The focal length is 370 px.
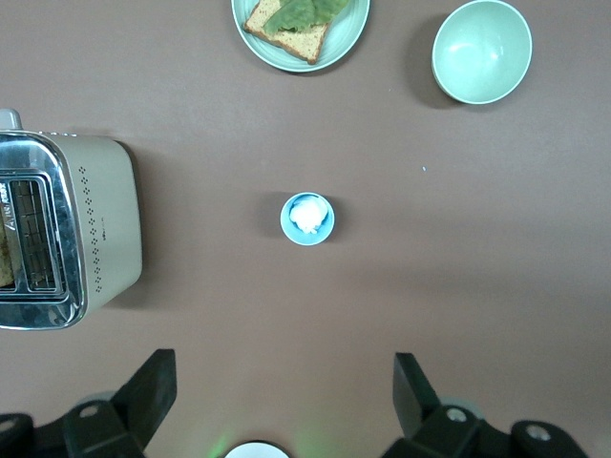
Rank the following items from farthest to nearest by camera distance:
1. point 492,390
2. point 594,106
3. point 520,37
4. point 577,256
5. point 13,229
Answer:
point 492,390
point 577,256
point 594,106
point 520,37
point 13,229

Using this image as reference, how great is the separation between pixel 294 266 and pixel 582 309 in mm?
502

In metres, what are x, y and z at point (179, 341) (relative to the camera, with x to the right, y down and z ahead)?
(-0.234, 0.195, 0.666)

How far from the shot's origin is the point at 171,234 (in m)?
0.627

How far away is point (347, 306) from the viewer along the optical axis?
25.35 inches

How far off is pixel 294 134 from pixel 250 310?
31.1cm

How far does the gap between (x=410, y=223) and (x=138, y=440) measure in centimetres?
54.9

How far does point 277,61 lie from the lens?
55.1cm

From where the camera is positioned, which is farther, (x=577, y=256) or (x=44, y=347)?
(x=44, y=347)

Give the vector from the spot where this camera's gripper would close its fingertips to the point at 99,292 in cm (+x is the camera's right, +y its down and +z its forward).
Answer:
(-27.5, 1.9, 33.8)

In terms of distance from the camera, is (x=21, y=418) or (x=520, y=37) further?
(x=520, y=37)

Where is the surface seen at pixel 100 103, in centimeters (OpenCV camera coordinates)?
(-33.2, -20.7, 58.6)

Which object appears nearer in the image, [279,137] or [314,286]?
[279,137]

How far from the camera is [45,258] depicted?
464mm

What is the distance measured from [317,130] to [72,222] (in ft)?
1.198

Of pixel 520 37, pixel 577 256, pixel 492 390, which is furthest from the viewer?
pixel 492 390

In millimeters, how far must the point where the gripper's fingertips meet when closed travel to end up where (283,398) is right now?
574

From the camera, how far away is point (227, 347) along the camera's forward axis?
26.21 inches

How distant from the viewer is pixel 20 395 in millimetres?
697

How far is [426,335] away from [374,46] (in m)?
0.485

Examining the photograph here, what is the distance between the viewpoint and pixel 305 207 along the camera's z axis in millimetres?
577

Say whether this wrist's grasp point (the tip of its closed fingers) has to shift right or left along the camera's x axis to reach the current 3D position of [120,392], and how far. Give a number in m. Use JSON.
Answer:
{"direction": "left", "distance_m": 0.049}

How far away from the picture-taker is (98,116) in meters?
0.590

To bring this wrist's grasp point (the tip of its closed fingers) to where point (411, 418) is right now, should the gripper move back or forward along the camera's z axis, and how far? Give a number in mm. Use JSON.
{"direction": "back", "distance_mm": 41}

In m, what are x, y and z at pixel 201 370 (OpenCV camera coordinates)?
(-0.196, 0.253, 0.676)

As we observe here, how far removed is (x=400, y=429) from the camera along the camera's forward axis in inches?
27.10

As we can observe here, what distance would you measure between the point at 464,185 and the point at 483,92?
142 mm
